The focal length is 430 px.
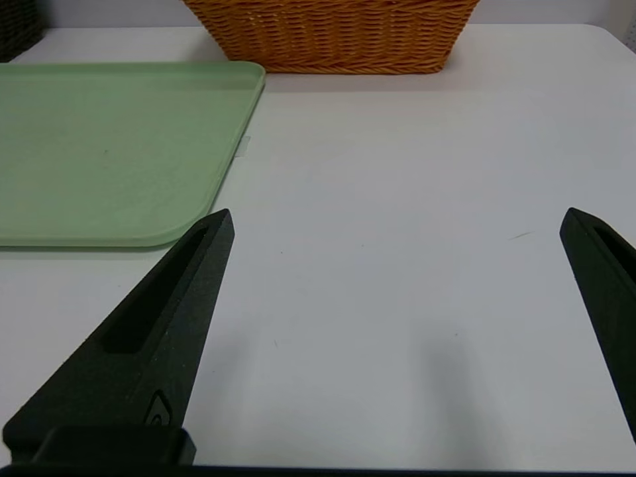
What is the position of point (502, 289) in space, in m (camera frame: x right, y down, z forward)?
(0.100, 0.028, 0.225)

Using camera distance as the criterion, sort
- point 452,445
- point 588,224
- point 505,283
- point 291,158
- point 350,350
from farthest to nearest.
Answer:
point 291,158 > point 505,283 > point 350,350 > point 452,445 > point 588,224

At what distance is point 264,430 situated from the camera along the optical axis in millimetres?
180

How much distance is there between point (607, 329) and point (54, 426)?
0.359 feet

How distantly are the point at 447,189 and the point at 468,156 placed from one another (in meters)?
0.050

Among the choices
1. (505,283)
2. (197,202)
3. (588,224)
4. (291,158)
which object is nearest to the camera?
(588,224)

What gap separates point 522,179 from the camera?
299 millimetres

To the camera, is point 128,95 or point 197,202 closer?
point 197,202

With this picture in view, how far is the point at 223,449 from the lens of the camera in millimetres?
175

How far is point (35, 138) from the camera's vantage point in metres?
0.378

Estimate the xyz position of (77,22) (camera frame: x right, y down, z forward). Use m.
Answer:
(-0.326, -0.295, 0.624)

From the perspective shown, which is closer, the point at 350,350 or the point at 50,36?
the point at 350,350

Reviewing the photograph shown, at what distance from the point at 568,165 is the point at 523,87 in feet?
0.473

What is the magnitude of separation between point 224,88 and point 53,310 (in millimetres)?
275

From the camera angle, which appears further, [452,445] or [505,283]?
[505,283]

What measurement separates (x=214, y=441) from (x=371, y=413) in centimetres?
6.5

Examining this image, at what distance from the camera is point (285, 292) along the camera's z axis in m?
0.236

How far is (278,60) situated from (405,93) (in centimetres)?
13.7

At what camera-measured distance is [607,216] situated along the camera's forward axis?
26.1cm

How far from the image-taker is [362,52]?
0.429 metres

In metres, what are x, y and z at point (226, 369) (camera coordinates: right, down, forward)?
(-0.042, 0.061, 0.203)

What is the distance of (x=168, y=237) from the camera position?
27.2 centimetres

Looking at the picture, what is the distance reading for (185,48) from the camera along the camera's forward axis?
550mm
